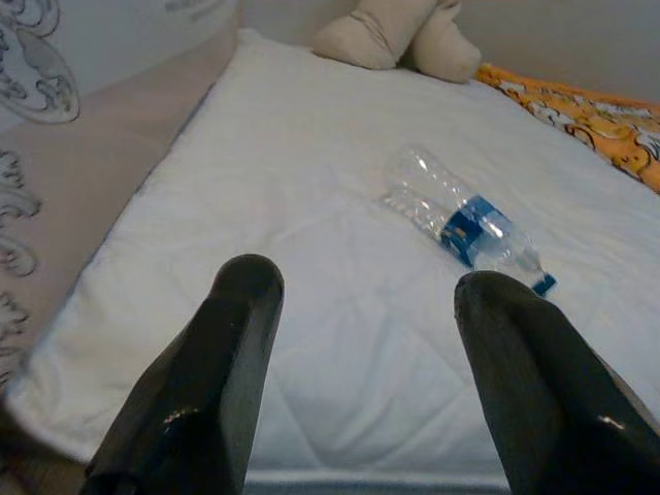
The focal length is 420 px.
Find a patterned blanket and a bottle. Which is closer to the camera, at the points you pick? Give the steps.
Patterned blanket: pixel (620, 128), depth: about 101.6 cm
Bottle: pixel (427, 193), depth: about 51.9 cm
Comparison: 51.9 < 101.6
Closer: bottle
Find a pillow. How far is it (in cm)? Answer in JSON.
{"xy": [104, 79], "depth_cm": 38.4}
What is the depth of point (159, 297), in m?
0.309
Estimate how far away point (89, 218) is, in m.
0.315
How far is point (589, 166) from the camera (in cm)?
82.9
